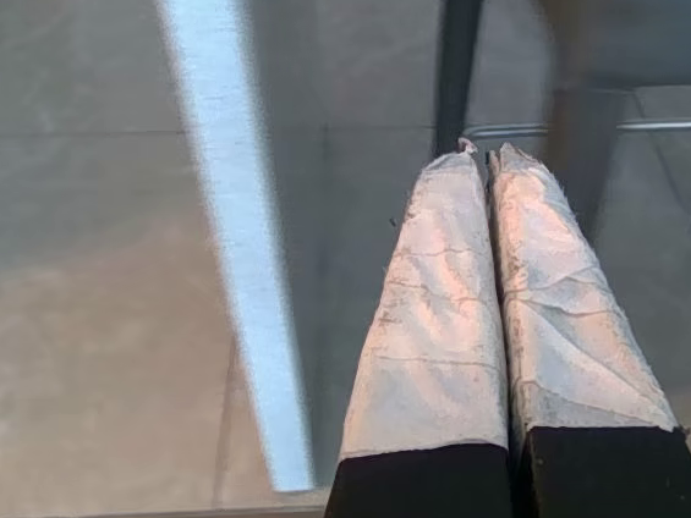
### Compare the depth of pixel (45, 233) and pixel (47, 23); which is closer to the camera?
Pixel (45, 233)

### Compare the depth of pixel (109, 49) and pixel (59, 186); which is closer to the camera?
Pixel (59, 186)

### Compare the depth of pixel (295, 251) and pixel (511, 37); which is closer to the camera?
Pixel (295, 251)

